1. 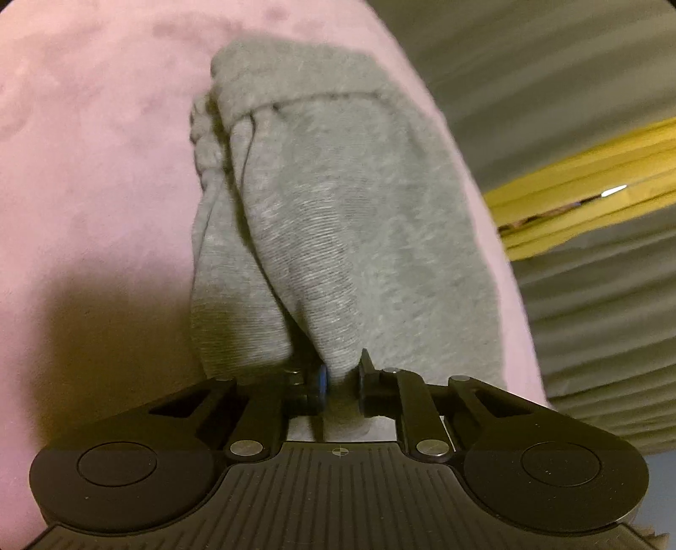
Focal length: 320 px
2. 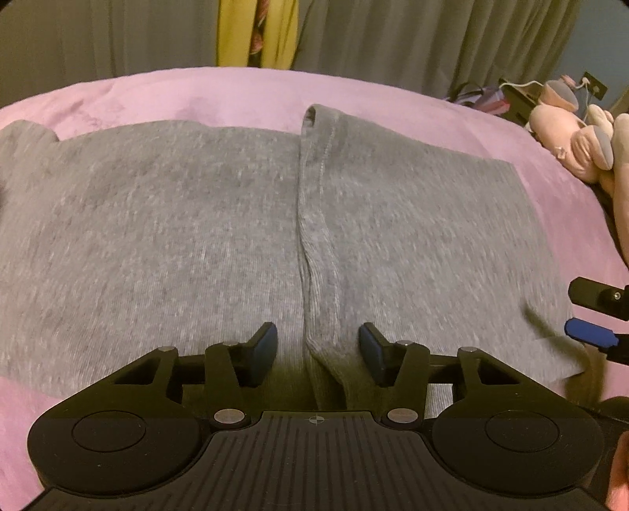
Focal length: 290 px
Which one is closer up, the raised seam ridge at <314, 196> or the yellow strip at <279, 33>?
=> The raised seam ridge
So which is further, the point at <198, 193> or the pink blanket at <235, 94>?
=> The pink blanket at <235, 94>
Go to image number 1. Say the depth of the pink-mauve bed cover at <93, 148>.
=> Approx. 10.1 cm
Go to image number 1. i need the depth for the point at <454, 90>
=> Approx. 85.0 cm
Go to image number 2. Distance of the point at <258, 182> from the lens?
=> Approx. 19.4 cm
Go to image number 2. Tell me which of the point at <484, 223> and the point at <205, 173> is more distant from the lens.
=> The point at <484, 223>
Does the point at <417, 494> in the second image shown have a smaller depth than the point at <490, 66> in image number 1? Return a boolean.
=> True
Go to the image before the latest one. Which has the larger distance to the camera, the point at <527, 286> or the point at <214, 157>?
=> The point at <527, 286>
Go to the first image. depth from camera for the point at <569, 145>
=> Approx. 73.5 cm
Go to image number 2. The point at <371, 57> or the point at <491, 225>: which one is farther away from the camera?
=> The point at <371, 57>
